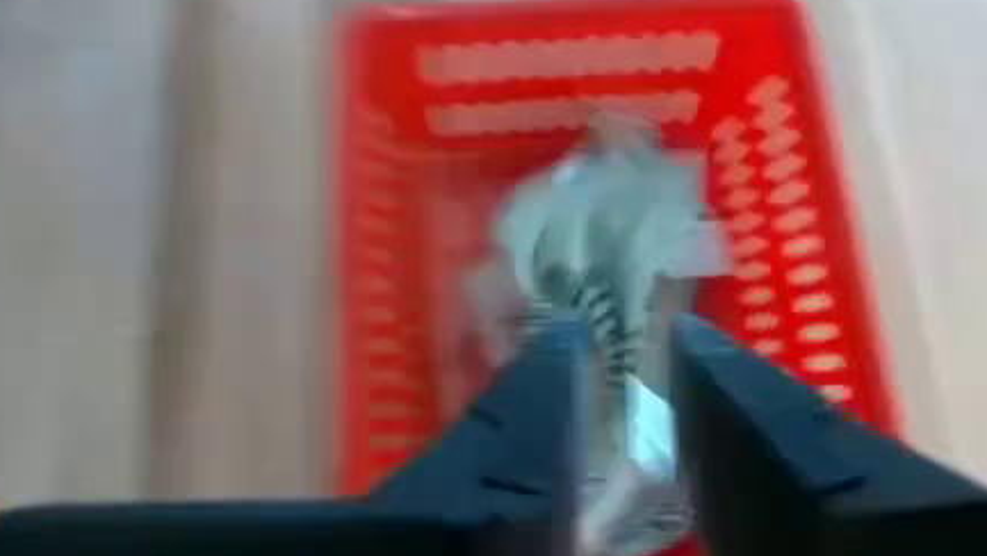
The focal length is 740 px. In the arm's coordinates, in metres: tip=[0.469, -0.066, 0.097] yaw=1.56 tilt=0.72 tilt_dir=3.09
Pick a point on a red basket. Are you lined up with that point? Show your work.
Red basket: at (477, 85)
Going straight down, the gripper lands at: (586, 411)
Gap right in the image ≈ -0.031 m
Gap up in the image ≈ 0.081 m
Image right, in the arm's axes = (cos(yaw), sin(yaw)) = (cos(1.56), sin(1.56)) = (0.011, 1.000)
Image up, in the arm's axes = (-sin(yaw), cos(yaw)) = (-1.000, 0.011)
Move = gap right × image right + gap up × image up = -0.031 × (0.011, 1.000) + 0.081 × (-1.000, 0.011) = (-0.081, -0.030) m
Goal = tip + move = (0.469, -0.066) + (-0.081, -0.030) = (0.388, -0.096) m
Length of the move = √((-0.081)² + (-0.030)²) = 0.086 m
Lined up (within 0.02 m)? 0.086 ≥ 0.02, so no
